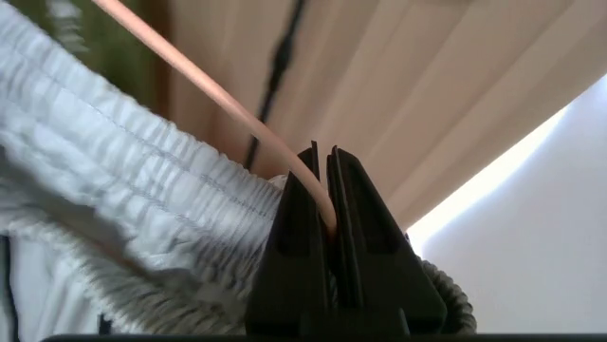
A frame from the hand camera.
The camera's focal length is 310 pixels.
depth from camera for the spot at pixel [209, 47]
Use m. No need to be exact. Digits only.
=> 0.69
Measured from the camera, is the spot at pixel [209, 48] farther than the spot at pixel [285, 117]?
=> no
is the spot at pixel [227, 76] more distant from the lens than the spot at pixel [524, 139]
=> no
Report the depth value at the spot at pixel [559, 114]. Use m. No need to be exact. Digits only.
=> 0.81
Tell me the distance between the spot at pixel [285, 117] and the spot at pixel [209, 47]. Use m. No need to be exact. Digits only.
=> 0.27
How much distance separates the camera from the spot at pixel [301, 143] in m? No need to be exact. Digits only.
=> 0.93
